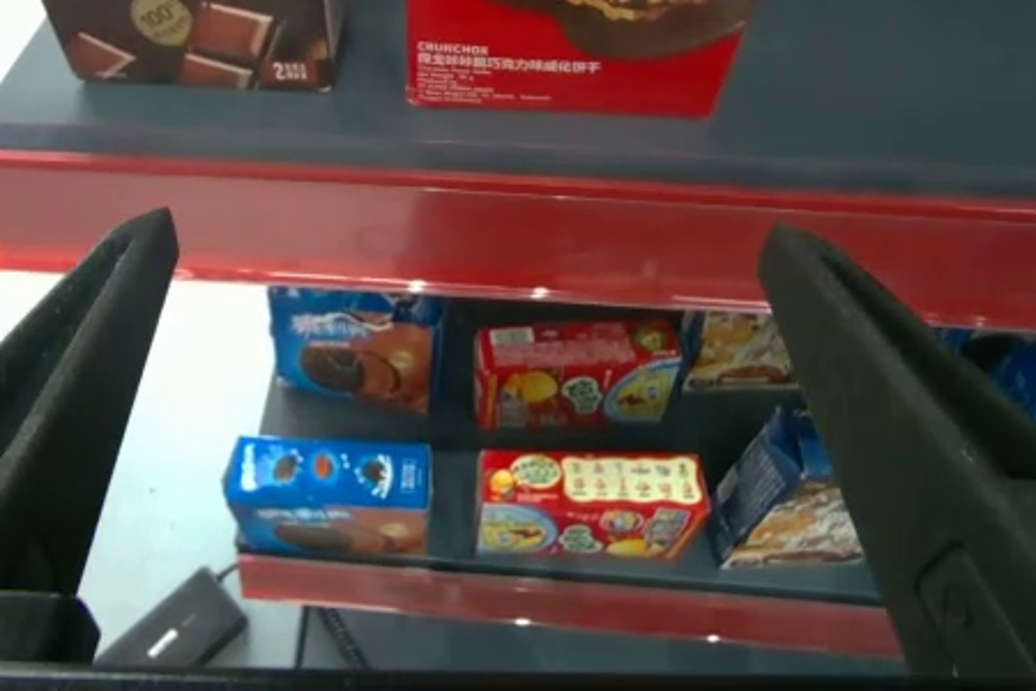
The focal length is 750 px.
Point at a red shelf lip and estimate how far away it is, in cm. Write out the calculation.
Location: (998, 263)
Opposite edges: (551, 297), (558, 177)
Size in pixels = √((558 − 551)² + (297 − 177)²) = 120 px
True size ≈ 4.0 cm
Distance from the camera = focal length × true size ÷ size in pixels = 750 × 4.0 ÷ 120 = 25.0 cm
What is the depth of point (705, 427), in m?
0.627
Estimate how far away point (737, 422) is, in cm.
62.8
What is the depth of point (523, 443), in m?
0.626
